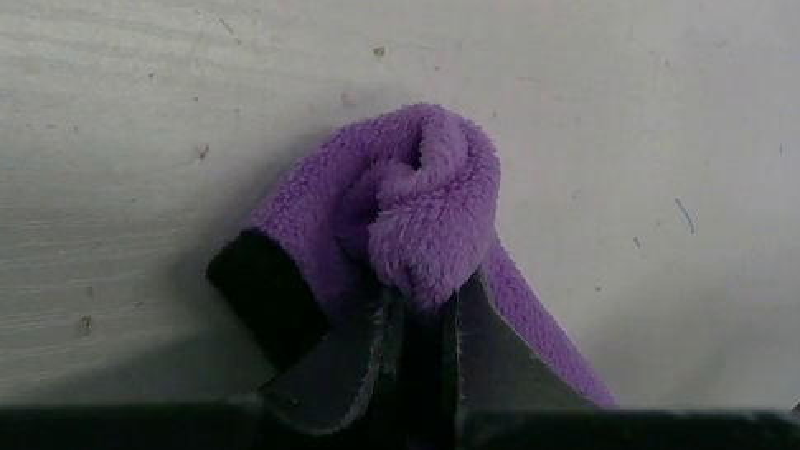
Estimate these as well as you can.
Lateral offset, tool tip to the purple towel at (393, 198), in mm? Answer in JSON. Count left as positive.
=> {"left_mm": 7}
